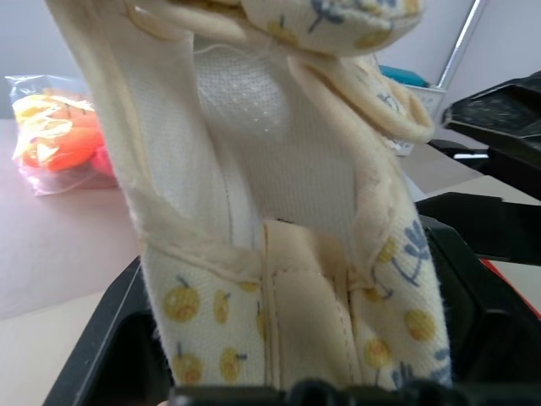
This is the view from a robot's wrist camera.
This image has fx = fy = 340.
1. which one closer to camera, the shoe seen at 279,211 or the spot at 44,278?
The shoe seen at 279,211 is in front.
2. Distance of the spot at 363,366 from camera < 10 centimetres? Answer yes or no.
yes
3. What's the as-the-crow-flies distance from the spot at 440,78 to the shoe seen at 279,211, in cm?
They're about 110.9 centimetres apart.
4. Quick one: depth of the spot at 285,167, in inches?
Approximately 3.3 inches.
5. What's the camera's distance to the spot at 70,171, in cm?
Depth: 30.3 centimetres.
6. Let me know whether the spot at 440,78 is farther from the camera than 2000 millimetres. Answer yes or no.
no
